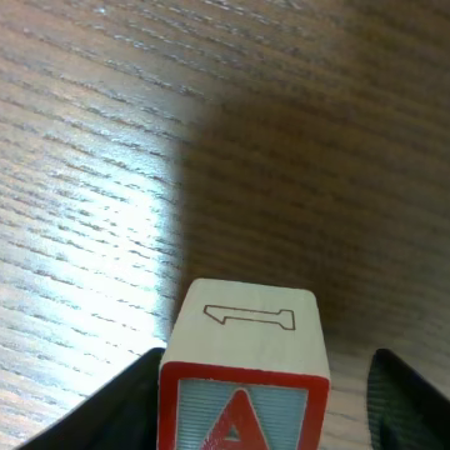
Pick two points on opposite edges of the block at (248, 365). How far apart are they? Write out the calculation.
Physical span ~ 2.9 cm
Edge pixels: (162, 363), (328, 367)
Apparent span = sqrt((328 - 162)**2 + (367 - 363)**2) = 166 px
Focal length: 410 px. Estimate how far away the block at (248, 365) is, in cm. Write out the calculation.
Distance from the camera = focal length * physical span / apparent span = 410 * 2.9 / 166 = 7.2 cm
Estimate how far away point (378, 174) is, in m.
0.086
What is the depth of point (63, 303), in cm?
9.8
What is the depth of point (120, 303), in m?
0.098
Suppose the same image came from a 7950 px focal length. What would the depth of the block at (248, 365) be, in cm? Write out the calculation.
Distance from the camera = focal length * physical span / apparent span = 7950 * 2.9 / 166 = 138.9 cm
